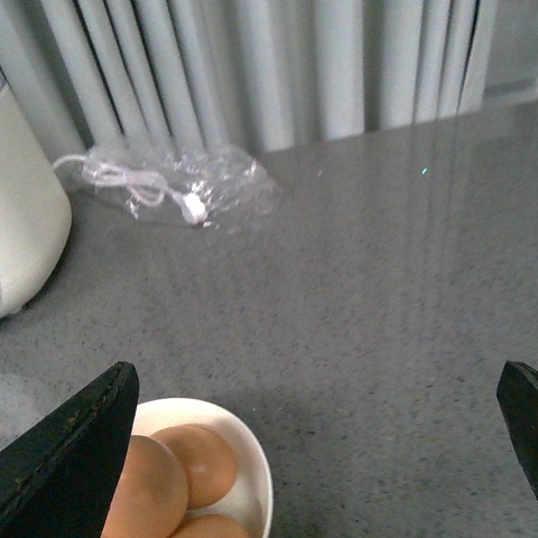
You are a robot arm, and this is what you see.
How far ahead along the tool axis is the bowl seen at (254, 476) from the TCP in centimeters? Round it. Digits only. 7
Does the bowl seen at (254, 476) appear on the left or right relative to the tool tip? left
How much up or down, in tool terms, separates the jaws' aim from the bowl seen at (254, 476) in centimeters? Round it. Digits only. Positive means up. -13
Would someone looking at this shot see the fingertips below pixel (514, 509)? no
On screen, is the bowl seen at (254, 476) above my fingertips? no
